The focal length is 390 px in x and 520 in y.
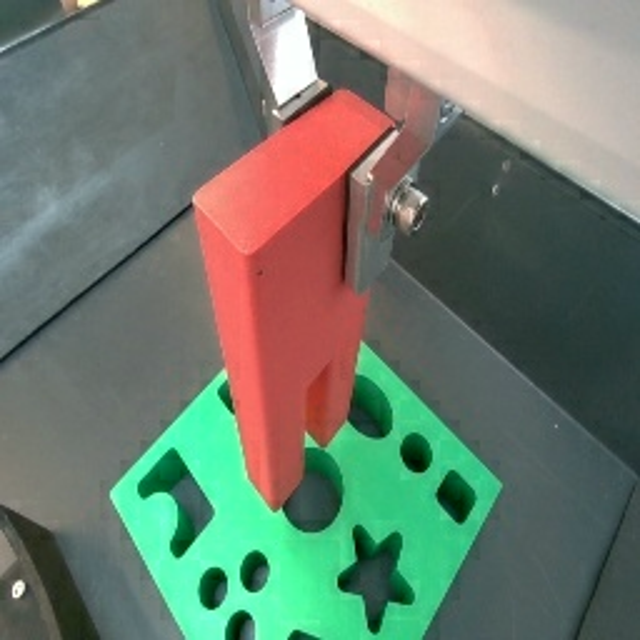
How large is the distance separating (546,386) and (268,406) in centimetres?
36.2

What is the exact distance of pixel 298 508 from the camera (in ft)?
1.177

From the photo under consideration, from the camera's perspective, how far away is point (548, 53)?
2.39 inches

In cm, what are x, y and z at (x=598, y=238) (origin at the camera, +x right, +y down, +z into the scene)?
(23.7, -5.0, 32.0)

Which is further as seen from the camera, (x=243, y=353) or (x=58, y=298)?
(x=58, y=298)

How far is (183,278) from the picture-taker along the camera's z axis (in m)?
0.480

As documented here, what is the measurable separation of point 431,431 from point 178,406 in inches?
9.95

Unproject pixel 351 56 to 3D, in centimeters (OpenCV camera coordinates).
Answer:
(4.2, -21.6, 42.4)

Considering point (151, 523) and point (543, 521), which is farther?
point (543, 521)

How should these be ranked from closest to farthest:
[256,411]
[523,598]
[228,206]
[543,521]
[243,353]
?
[228,206] → [243,353] → [256,411] → [523,598] → [543,521]

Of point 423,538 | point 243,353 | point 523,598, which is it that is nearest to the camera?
point 243,353

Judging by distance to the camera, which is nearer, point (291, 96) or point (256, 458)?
point (291, 96)

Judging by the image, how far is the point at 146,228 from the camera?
1.648ft

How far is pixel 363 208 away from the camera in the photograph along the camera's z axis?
0.115 meters

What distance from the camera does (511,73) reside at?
66 mm

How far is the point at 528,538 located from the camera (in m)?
0.346

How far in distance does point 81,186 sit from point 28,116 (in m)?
0.069

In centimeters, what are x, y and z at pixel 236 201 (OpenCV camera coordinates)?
(-2.1, -2.5, 10.9)

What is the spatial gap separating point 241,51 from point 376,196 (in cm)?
50.2

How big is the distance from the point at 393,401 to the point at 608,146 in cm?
30.2

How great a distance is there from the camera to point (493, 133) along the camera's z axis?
1.155 feet

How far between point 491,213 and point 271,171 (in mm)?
327

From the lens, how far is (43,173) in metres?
0.422
